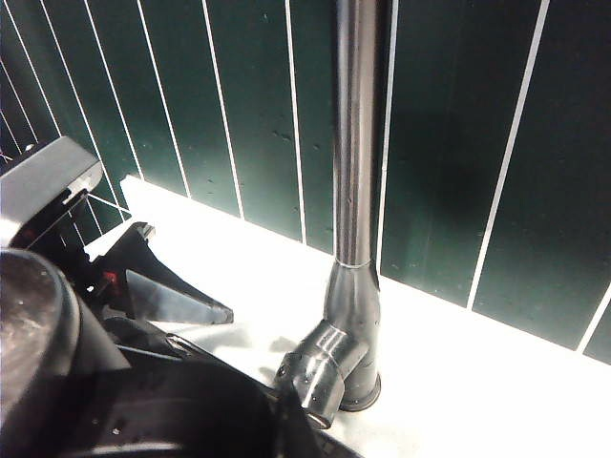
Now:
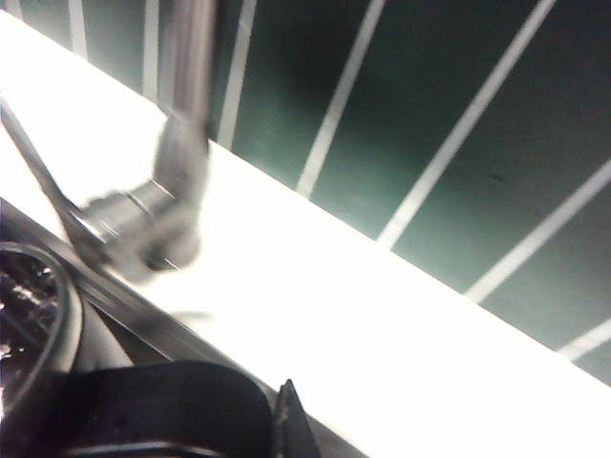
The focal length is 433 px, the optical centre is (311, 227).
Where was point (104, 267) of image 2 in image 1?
hidden
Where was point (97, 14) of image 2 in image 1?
[258, 186]
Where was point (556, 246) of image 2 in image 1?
out of view
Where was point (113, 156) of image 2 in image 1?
[282, 298]
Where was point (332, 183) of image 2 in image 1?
[504, 293]
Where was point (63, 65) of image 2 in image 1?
[234, 230]
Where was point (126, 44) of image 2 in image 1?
[283, 203]
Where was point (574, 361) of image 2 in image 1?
out of view
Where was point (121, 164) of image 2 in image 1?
[290, 304]
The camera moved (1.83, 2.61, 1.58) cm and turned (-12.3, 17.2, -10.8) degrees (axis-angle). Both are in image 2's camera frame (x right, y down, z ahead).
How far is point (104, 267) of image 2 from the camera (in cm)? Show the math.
In image 1: hidden, so can't triangulate
Depth ≈ 25.7 cm
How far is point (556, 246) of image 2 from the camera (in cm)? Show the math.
In image 1: out of view, so can't triangulate
Depth ≈ 27.1 cm
